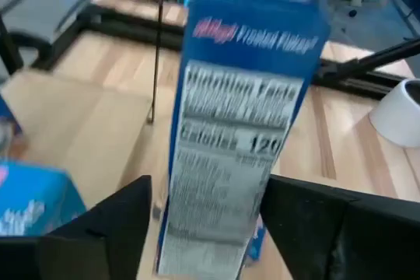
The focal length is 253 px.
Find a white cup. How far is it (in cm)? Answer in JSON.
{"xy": [403, 112], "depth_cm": 41.1}
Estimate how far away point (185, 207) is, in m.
0.099
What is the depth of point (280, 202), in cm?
8.2
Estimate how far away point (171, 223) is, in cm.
10.3
